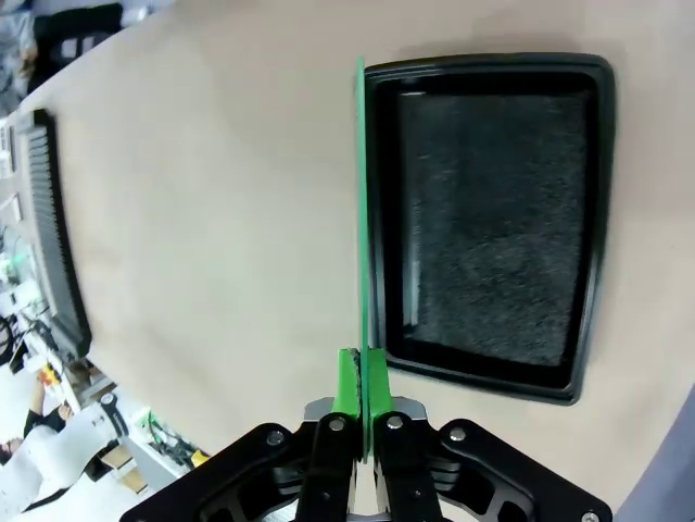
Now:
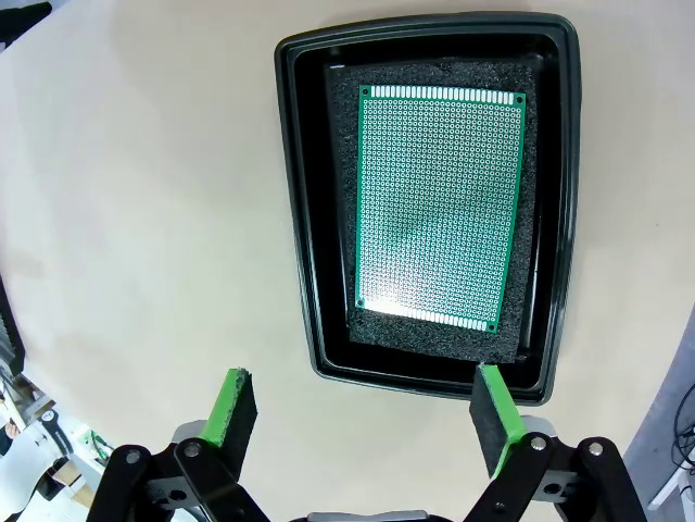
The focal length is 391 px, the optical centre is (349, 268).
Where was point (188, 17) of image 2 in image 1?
[272, 40]
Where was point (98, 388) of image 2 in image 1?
[165, 374]
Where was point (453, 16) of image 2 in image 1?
[511, 55]
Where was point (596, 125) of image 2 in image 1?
[637, 153]
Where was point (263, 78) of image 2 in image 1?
[343, 100]
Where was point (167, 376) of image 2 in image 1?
[238, 365]
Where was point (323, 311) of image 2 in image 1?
[387, 310]
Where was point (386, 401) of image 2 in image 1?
[440, 396]
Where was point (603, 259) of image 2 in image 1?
[640, 275]
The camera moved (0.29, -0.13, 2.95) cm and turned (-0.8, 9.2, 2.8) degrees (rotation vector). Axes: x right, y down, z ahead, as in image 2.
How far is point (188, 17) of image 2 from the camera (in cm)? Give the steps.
Same point in image 1: (272, 40)
Lens distortion: too large to triangulate
Estimated depth ≈ 21.0 cm
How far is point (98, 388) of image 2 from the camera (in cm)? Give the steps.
Same point in image 1: (165, 374)
Lens distortion: too large to triangulate
Estimated depth ≈ 44.1 cm
